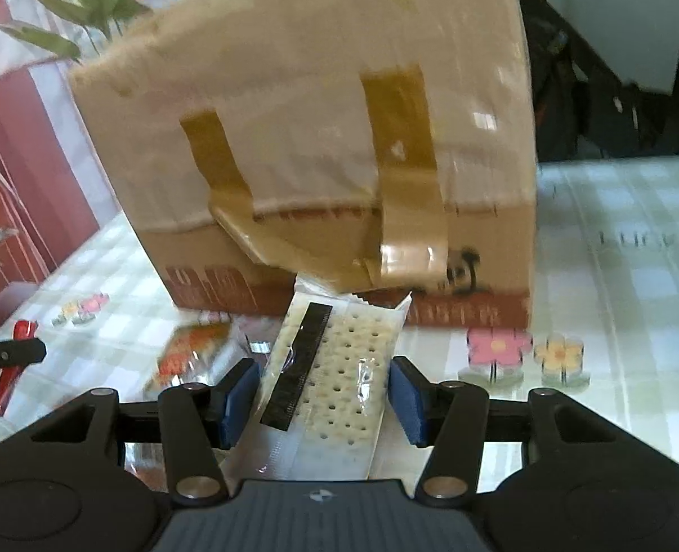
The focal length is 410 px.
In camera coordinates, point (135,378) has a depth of 29 centimeters.
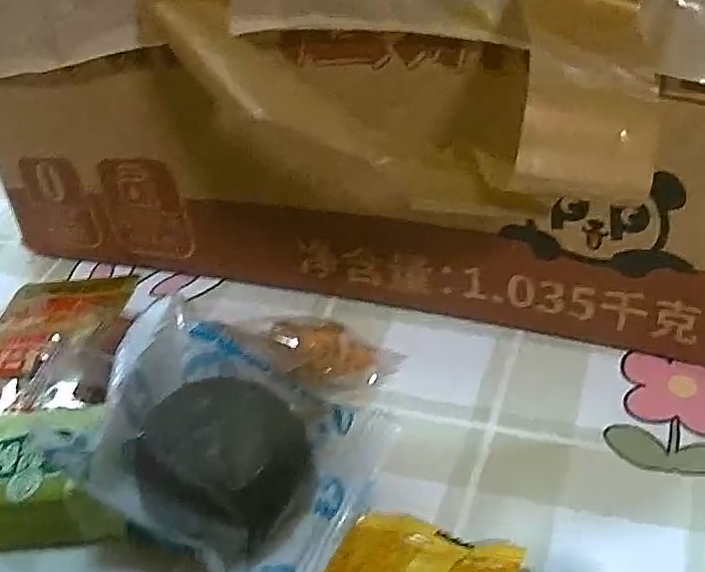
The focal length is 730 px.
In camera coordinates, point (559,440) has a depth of 19 centimeters.
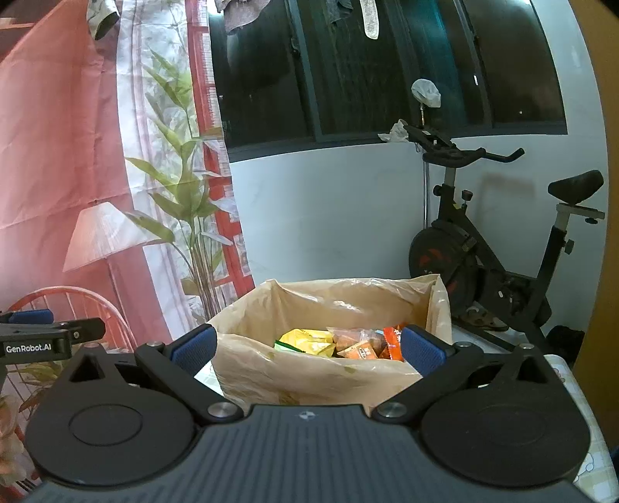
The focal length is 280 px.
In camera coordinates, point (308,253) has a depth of 137 centimeters.
